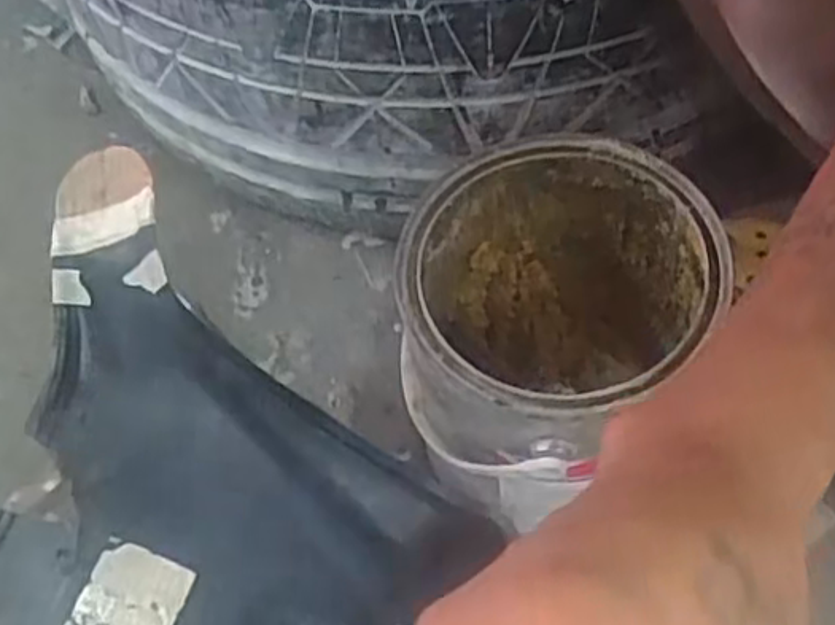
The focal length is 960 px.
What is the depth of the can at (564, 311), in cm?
54.9
